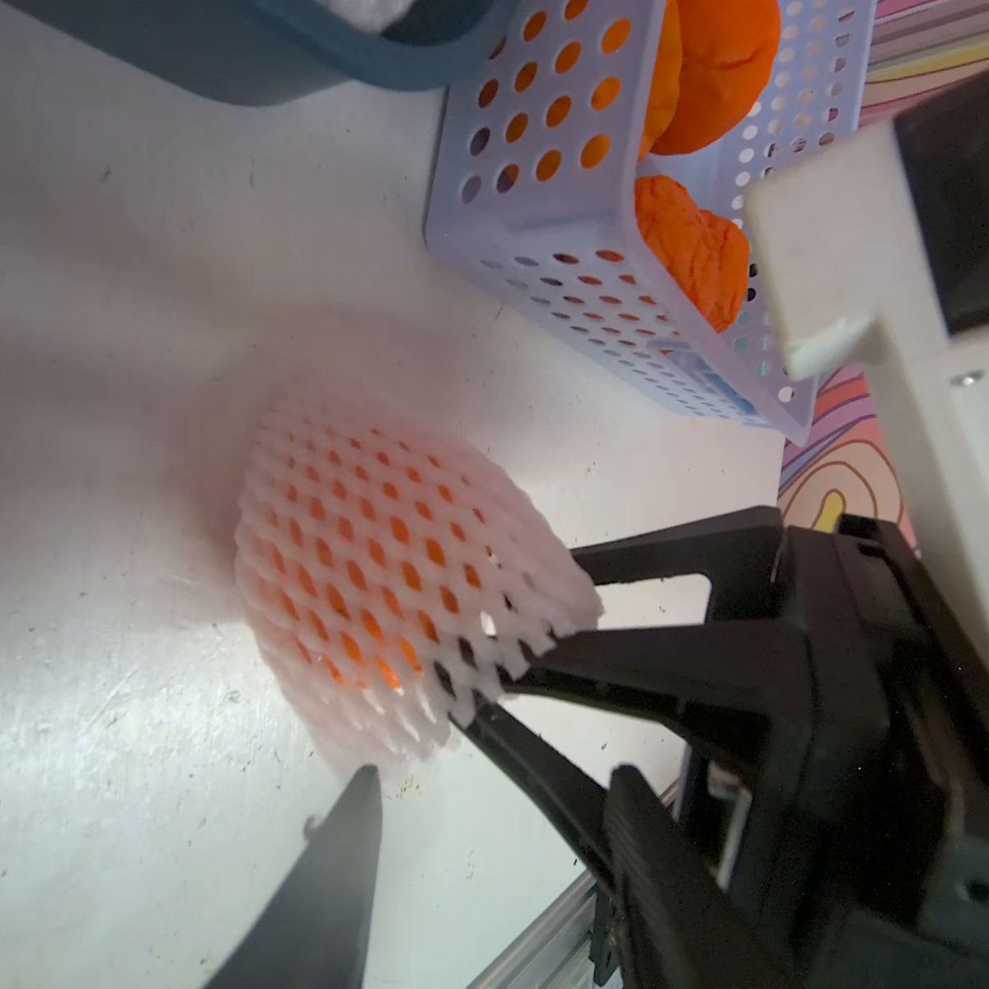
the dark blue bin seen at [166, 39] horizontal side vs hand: left
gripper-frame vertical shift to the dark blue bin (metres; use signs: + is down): -0.110
